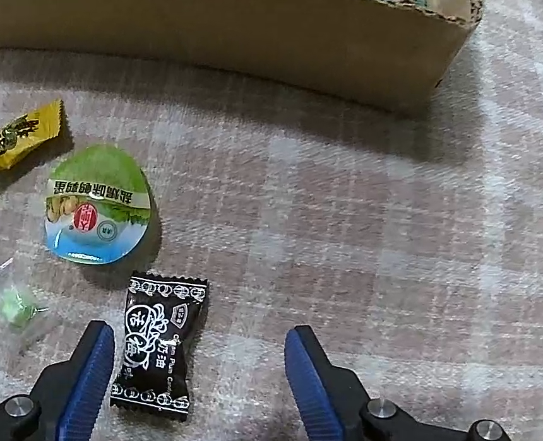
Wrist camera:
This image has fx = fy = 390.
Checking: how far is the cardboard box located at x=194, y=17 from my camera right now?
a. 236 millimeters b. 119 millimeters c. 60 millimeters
b.
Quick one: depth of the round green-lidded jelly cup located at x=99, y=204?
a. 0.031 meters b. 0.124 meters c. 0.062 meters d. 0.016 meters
b.
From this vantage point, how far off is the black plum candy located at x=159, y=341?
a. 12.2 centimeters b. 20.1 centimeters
a.
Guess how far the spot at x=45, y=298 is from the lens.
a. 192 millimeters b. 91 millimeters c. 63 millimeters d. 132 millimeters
d.
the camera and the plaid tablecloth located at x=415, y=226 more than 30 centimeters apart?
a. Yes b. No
b.
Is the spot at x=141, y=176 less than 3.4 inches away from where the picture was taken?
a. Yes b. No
b.
